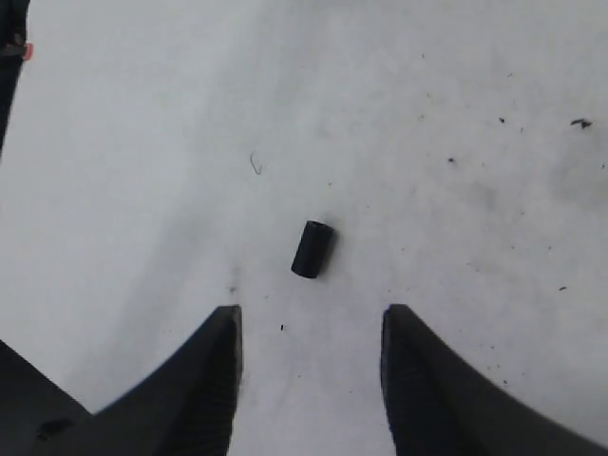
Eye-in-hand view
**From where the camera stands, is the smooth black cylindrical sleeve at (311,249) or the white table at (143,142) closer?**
the smooth black cylindrical sleeve

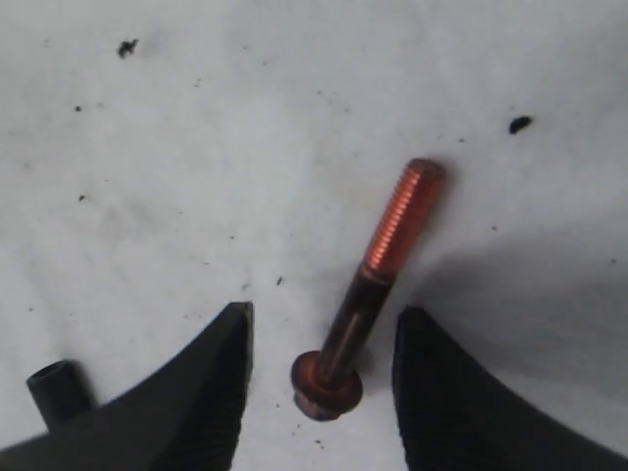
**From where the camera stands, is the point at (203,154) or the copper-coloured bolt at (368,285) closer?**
the copper-coloured bolt at (368,285)

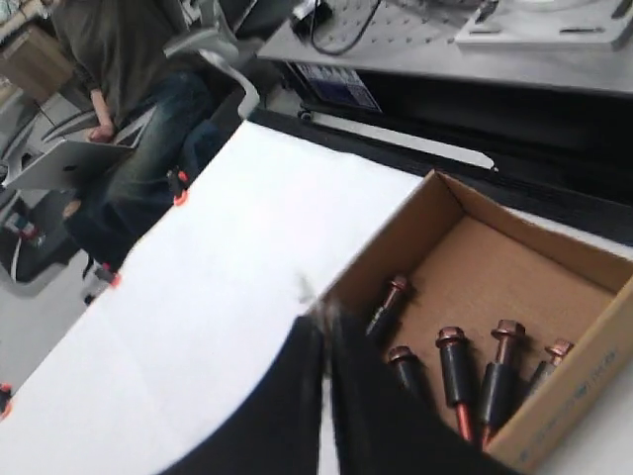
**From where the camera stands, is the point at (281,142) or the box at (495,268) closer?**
the box at (495,268)

